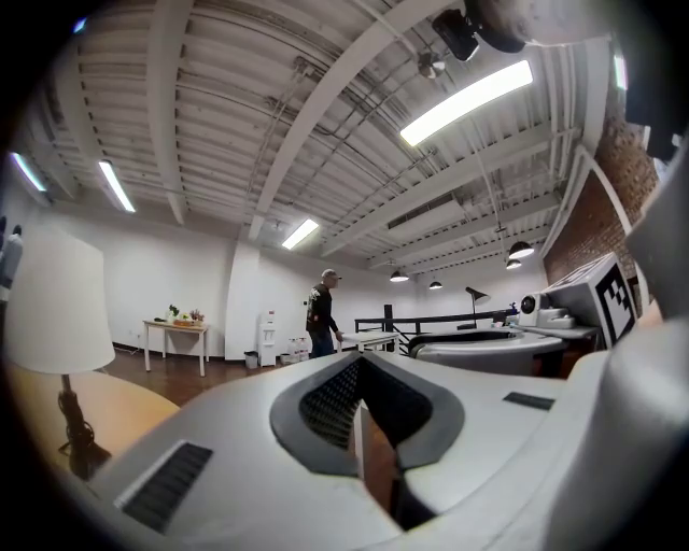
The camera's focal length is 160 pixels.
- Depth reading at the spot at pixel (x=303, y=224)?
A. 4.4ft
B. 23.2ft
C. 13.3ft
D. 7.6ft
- D.
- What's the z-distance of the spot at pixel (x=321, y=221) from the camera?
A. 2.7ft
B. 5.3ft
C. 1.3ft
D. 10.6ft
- D.
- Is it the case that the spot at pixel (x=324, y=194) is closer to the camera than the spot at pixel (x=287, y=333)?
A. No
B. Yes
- B.
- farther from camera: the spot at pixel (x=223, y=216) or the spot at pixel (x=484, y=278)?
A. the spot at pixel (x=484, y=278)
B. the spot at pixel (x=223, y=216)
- A.
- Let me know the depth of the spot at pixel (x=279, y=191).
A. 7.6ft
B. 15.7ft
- A.
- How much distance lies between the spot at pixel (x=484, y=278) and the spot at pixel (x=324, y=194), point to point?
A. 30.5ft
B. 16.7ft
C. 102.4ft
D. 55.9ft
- B.
